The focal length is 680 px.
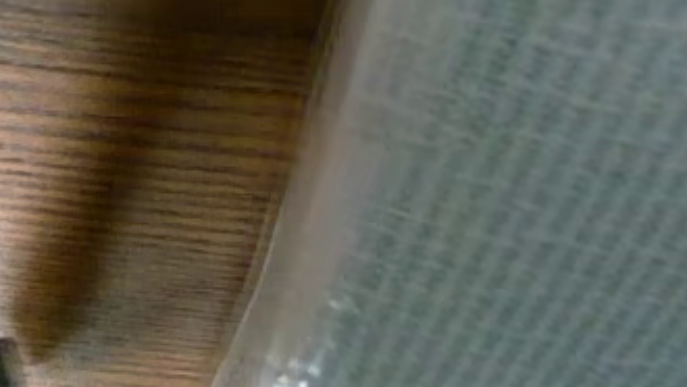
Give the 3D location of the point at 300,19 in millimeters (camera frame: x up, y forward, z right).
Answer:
(19, 71, -5)

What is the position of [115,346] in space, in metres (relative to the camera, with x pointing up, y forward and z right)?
(-0.022, 0.099, -0.033)

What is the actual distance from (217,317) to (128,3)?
4.7 centimetres

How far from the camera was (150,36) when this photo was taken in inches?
2.80

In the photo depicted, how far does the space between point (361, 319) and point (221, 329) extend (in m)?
0.049

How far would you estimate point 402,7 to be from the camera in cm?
4.0

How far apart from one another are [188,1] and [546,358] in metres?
0.048

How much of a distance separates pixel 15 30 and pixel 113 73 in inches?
0.44

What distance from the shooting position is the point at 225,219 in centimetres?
8.6

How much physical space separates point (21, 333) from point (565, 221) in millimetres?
80

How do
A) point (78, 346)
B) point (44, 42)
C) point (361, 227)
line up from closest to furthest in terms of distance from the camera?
point (361, 227) < point (44, 42) < point (78, 346)

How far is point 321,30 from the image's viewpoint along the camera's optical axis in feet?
0.235

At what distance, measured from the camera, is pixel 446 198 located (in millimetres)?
47

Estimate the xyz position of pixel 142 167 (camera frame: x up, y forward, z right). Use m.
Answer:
(0.003, 0.081, -0.024)

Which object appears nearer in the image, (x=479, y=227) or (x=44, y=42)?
(x=479, y=227)

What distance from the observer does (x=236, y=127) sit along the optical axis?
0.256 ft

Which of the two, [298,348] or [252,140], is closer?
[298,348]

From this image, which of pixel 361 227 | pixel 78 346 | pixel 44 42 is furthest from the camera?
pixel 78 346

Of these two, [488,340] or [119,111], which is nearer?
[488,340]

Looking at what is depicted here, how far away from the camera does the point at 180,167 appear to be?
8.1 cm

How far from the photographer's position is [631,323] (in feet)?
0.181

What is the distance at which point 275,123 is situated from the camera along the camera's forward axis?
3.08 inches
